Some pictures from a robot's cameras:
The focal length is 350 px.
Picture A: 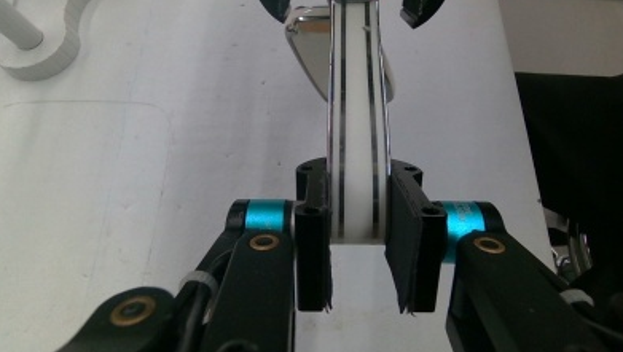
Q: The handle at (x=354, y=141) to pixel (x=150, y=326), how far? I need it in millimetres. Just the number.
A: 57
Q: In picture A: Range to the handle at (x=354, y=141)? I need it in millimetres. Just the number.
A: 85
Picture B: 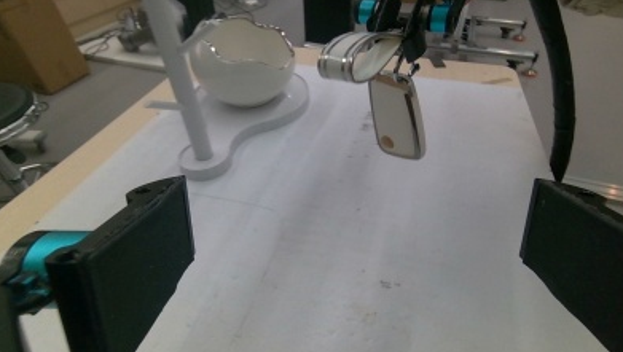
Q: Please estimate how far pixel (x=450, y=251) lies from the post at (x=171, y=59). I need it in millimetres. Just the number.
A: 300
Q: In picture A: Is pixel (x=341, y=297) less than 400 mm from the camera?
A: yes
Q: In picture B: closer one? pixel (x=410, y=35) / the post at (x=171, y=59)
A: pixel (x=410, y=35)
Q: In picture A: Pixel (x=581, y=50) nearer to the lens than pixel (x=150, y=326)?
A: no
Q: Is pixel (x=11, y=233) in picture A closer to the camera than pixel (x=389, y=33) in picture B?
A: no
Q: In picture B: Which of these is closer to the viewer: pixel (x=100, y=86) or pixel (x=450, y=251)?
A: pixel (x=450, y=251)
